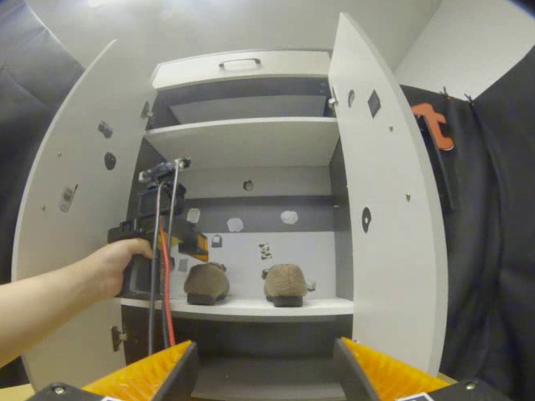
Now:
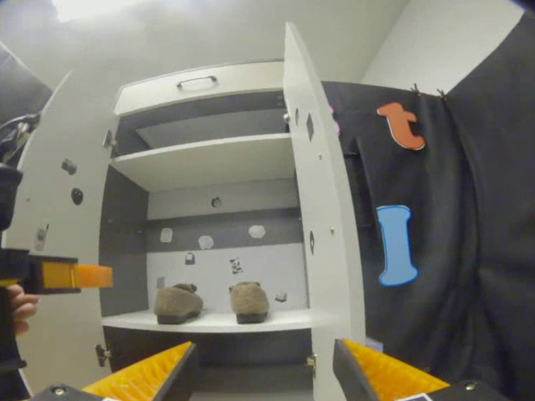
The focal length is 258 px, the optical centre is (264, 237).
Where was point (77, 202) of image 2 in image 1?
[109, 167]
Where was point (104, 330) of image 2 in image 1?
[122, 310]
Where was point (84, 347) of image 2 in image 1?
[98, 329]
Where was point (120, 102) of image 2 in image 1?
[158, 77]
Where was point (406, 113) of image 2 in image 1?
[436, 114]
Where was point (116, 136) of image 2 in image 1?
[153, 108]
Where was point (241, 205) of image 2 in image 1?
[274, 190]
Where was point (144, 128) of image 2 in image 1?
[179, 105]
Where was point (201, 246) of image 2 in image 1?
[229, 229]
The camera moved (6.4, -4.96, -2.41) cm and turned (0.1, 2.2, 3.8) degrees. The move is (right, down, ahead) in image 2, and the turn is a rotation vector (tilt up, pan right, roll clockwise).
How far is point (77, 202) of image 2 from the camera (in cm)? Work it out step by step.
Same point in image 1: (109, 167)
Lens distortion: too large to triangulate
Depth by eye: about 44.2 cm
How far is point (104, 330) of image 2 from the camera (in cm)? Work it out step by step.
Same point in image 1: (122, 310)
Lens distortion: too large to triangulate
Depth by eye: about 48.8 cm
